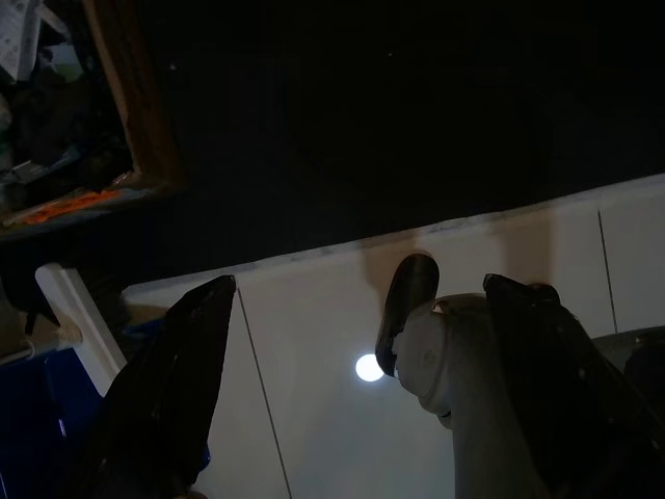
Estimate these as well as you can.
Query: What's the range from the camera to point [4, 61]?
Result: 52.4 centimetres.
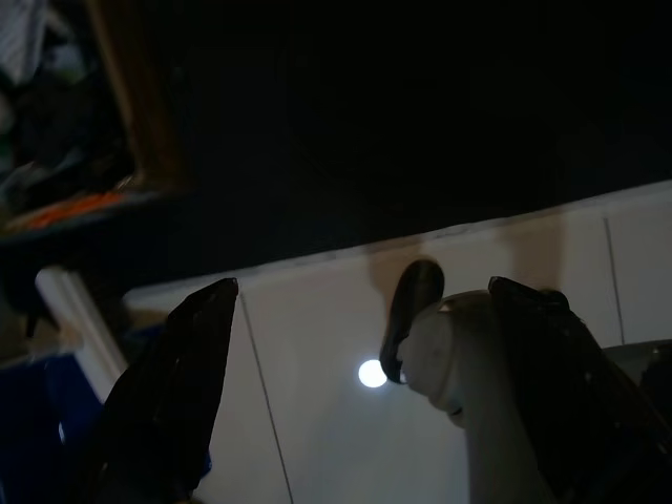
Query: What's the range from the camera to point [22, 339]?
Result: 70.0 centimetres.
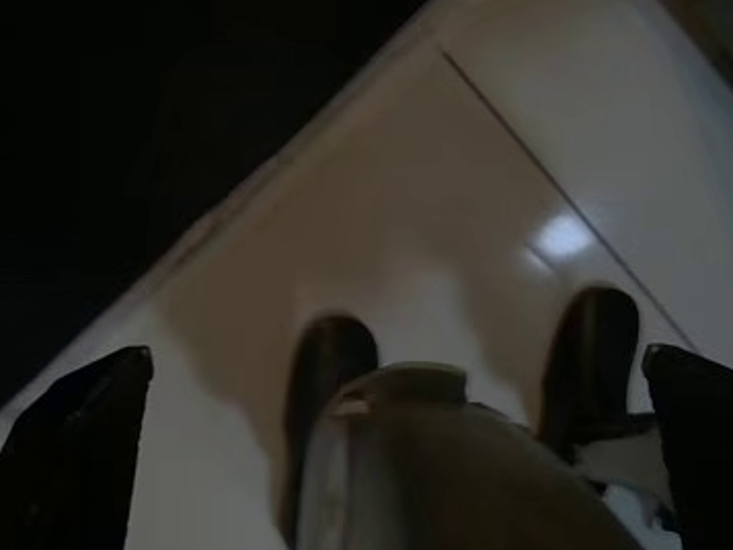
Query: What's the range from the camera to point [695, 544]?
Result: 10.0 centimetres.
